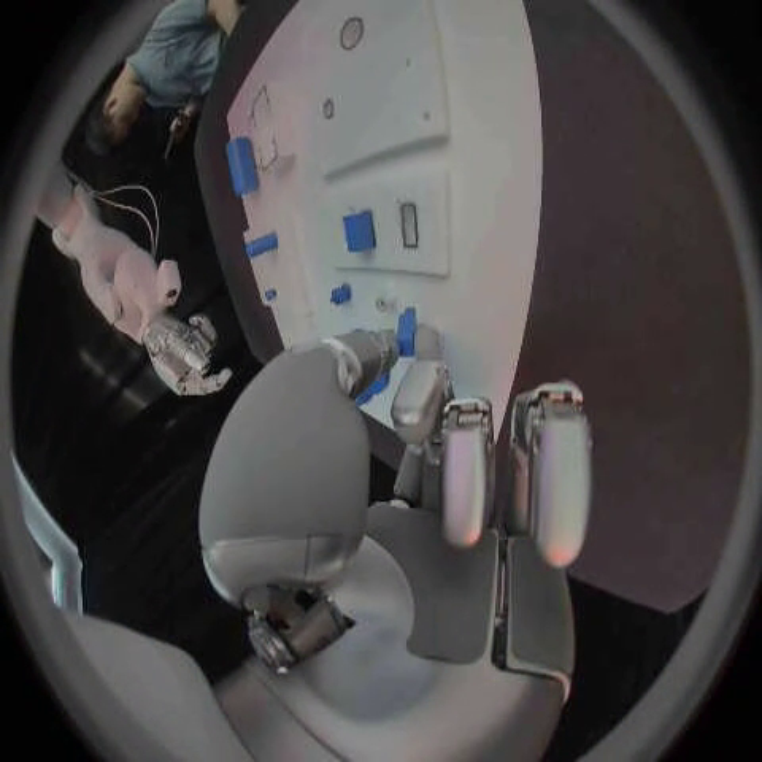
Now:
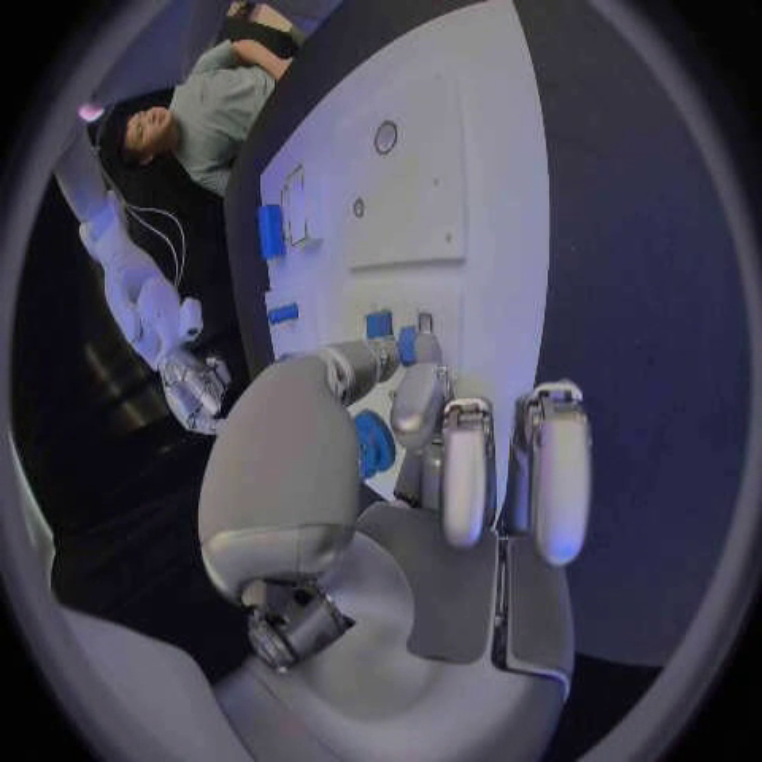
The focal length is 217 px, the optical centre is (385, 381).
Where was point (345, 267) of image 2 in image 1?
[319, 176]
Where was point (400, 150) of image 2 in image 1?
[367, 39]
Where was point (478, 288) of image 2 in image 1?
[466, 166]
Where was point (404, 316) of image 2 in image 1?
[385, 214]
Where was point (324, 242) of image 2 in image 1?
[296, 157]
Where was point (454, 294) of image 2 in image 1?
[439, 176]
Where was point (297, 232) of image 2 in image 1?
[267, 155]
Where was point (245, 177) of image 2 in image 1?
[212, 123]
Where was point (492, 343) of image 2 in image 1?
[486, 226]
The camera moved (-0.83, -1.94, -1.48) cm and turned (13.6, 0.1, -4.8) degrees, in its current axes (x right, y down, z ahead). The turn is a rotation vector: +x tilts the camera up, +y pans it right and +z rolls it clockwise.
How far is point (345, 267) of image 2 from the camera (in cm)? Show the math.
In image 1: (319, 176)
Lens distortion: too large to triangulate
Depth: about 19.5 cm
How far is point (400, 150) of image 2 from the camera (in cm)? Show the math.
In image 1: (367, 39)
Lens distortion: too large to triangulate
Depth: about 12.2 cm
